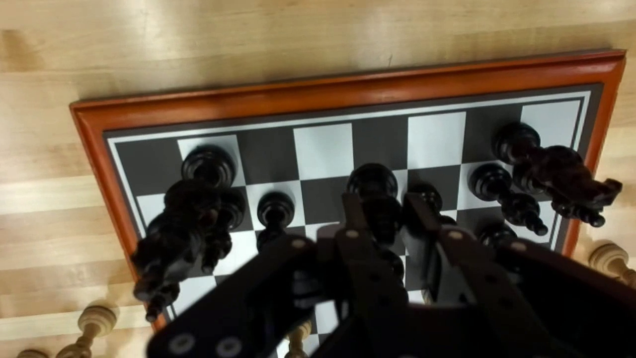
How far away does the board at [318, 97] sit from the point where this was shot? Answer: 24.1 centimetres
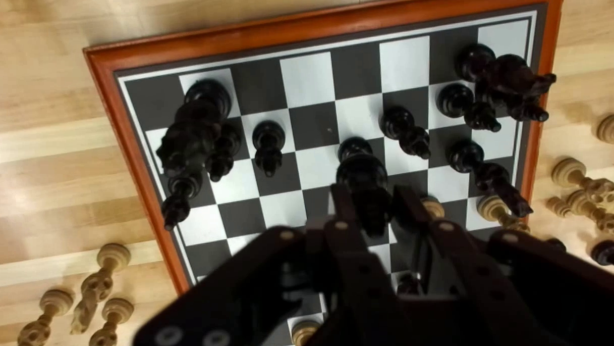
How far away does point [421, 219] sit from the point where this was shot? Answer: 13.5 centimetres
